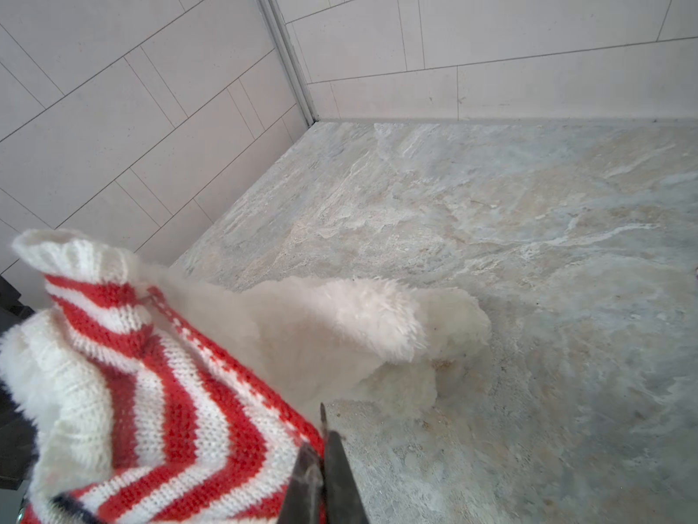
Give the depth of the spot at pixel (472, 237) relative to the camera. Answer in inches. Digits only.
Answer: 15.7
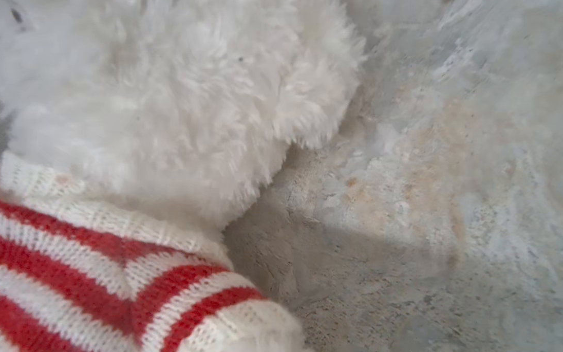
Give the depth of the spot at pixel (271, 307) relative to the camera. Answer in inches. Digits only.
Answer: 3.8
